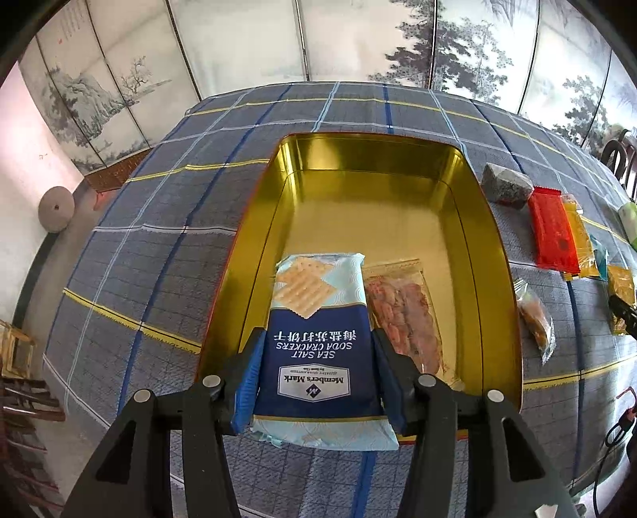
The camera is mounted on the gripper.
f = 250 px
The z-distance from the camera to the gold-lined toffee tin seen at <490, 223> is 5.6 in.
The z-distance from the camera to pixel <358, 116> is 12.6 in.
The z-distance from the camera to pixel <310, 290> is 5.4 in.
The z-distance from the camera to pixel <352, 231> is 8.1 in.
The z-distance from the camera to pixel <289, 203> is 8.9 in.
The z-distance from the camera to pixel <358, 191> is 9.0 in.
